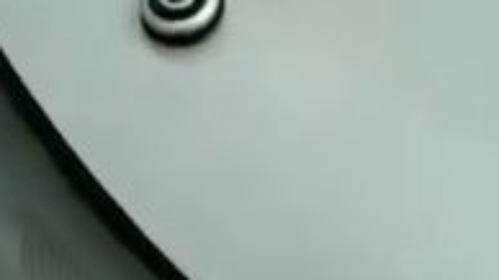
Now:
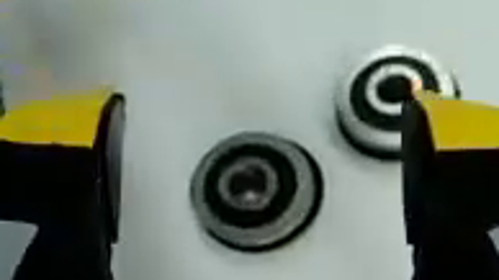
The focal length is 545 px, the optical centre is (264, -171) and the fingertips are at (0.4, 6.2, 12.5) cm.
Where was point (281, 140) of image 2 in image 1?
out of view
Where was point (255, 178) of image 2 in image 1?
out of view
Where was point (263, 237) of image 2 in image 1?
[189, 28]
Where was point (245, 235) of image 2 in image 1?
[175, 27]
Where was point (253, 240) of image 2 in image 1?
[181, 30]
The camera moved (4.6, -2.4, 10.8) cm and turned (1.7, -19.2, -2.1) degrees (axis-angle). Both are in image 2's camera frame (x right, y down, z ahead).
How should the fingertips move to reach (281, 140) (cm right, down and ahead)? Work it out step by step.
In image 1: out of view, so can't triangulate
Depth ≈ 16.0 cm
Right of the camera ≈ 0.6 cm
Down from the camera ≈ 10.3 cm
From the fingertips = (right, down, depth) - fingertips = (0.6, 10.3, 16.0) - (0.4, 6.2, 12.5) = (0.2, 4.1, 3.5) cm
If I closed now, would that point be between the fingertips? no
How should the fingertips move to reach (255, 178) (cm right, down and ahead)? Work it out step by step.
In image 1: out of view, so can't triangulate
Depth ≈ 14.8 cm
Right of the camera ≈ -0.3 cm
Down from the camera ≈ 11.1 cm
From the fingertips = (right, down, depth) - fingertips = (-0.3, 11.1, 14.8) - (0.4, 6.2, 12.5) = (-0.7, 4.9, 2.3) cm
If I closed now, would that point be between the fingertips? no
